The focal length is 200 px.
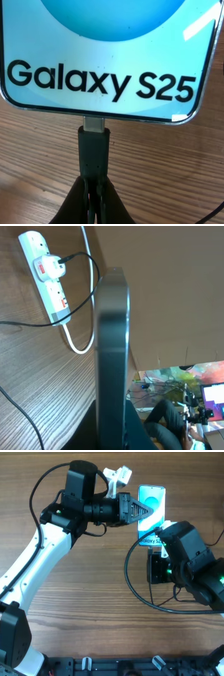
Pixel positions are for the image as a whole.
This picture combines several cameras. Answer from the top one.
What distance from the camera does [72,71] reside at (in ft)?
0.21

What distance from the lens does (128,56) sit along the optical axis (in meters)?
0.06

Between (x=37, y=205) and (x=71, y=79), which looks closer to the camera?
(x=71, y=79)

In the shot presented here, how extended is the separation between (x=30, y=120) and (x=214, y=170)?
30.4 centimetres

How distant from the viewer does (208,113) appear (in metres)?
0.29

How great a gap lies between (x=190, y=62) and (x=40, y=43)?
0.05 m

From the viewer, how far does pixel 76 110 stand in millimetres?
67

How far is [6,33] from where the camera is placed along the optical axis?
58 millimetres

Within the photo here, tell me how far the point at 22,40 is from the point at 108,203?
5.8 cm

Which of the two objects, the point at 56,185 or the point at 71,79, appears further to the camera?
the point at 56,185

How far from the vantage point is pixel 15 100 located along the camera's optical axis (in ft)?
0.21

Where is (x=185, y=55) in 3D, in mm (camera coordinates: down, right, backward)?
(-17, 22, -63)

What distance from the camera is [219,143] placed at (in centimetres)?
28.9

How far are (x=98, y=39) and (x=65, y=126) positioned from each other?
0.30 metres

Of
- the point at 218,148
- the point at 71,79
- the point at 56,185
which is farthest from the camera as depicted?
the point at 56,185

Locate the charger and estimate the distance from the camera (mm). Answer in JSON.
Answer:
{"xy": [94, 150], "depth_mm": 81}

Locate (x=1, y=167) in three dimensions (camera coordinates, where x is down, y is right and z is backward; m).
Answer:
(0.106, -0.212, -0.368)

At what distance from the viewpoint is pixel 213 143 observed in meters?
0.29
